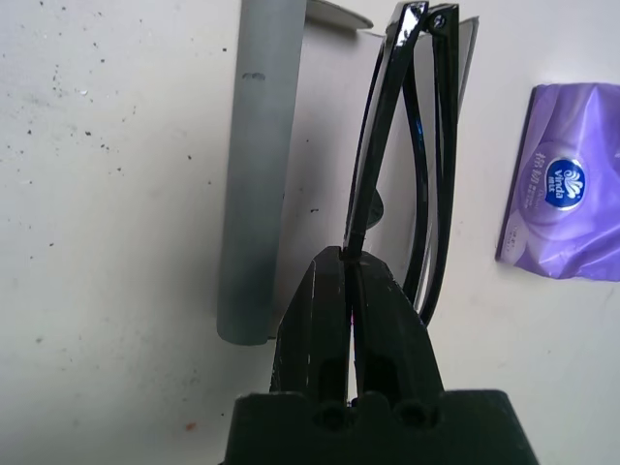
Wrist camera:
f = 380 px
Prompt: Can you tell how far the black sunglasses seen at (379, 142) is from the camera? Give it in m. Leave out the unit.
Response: 0.105

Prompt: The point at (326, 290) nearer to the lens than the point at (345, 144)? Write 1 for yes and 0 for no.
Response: 1

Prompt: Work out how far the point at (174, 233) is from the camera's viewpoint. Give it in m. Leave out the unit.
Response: 0.171

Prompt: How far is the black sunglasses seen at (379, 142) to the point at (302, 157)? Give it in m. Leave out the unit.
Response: 0.082

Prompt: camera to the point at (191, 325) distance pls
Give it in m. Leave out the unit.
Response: 0.186

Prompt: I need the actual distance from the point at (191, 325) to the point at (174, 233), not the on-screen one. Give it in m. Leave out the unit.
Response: 0.048

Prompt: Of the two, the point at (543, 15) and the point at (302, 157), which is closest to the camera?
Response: point at (302, 157)

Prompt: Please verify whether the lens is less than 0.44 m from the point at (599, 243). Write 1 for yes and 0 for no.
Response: 1

